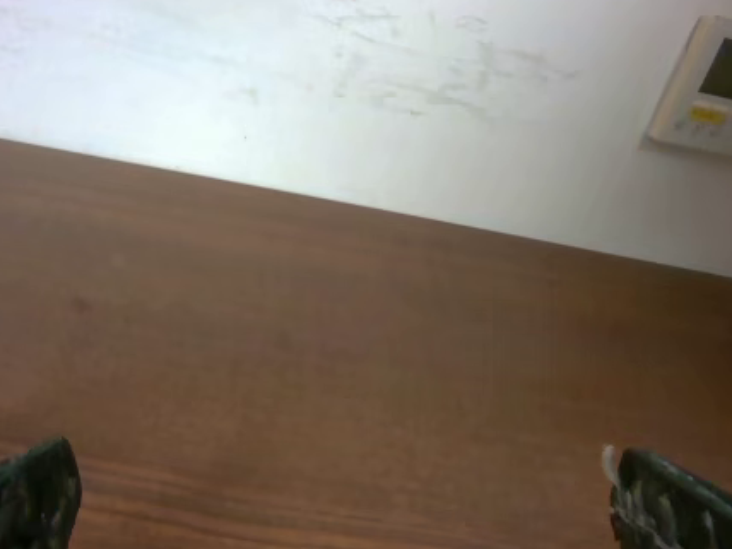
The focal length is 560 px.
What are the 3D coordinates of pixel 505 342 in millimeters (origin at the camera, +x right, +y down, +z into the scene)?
(112, 55, 452)

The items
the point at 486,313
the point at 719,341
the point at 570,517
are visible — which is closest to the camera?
the point at 570,517

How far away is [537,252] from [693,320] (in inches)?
6.50

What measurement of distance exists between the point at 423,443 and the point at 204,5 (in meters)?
0.45

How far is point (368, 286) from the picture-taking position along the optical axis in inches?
18.87

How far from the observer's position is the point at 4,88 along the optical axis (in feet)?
1.81

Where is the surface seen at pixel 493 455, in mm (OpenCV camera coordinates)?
(77, 111, 341)

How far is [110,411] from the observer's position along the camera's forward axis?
0.30 metres

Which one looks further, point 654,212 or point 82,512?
point 654,212

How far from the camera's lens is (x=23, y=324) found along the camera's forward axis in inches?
13.67

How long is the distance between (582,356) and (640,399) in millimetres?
53

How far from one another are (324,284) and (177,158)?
0.825 feet

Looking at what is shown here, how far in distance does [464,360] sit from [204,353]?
0.19 metres

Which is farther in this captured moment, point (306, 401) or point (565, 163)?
point (565, 163)

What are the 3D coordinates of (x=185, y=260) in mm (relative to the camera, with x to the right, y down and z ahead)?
(-148, -11, 451)

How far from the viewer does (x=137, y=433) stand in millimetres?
297

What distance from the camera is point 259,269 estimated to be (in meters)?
0.47

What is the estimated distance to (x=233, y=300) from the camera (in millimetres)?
419

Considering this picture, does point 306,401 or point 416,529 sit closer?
point 416,529

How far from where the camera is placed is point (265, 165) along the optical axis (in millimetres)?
601

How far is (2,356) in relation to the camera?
320mm

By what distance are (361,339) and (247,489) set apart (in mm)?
155

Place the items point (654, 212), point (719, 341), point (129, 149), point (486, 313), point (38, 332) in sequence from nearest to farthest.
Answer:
point (38, 332) < point (486, 313) < point (719, 341) < point (129, 149) < point (654, 212)
